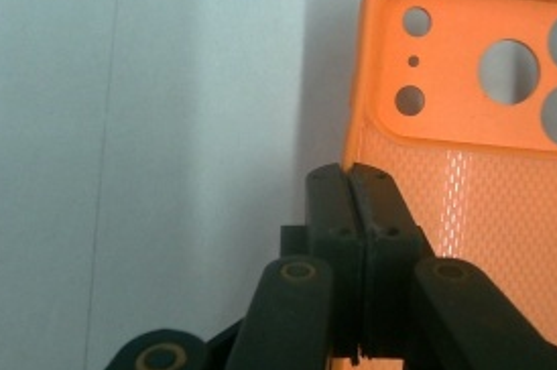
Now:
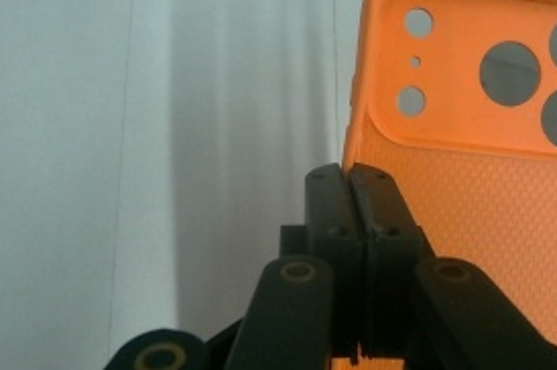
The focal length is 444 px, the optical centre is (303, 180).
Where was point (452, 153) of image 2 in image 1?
moved
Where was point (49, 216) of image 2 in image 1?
[38, 4]
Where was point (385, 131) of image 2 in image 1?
moved
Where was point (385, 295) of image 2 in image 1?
on the gripper
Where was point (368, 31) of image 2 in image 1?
moved
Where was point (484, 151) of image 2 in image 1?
moved
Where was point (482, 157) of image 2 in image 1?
moved
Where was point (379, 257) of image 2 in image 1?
on the gripper
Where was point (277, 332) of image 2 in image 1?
on the gripper
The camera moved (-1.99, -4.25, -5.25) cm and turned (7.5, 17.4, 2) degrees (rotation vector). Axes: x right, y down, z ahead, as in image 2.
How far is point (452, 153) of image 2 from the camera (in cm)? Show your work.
In image 1: it moved, so can't triangulate
Depth ≈ 9.8 cm
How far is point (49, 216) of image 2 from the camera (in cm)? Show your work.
In image 1: (38, 4)
Lens distortion: small
Corrected for the turn = (38, 4) rotated by (-7.5, -17.4, -2) degrees = (-180, 44)
Disparity in x = -180 - 49 = -229 px
Pixels from centre = -180 - 303 = -483 px
Depth = (focal length * move right - pixels from centre * move ahead) / disparity = (444 * (-1.99) - (-483) * (-5.25)) / (-229) = (-883.56 - 2535.75) / (-229) = -3419.31 / (-229) = 14.9 cm
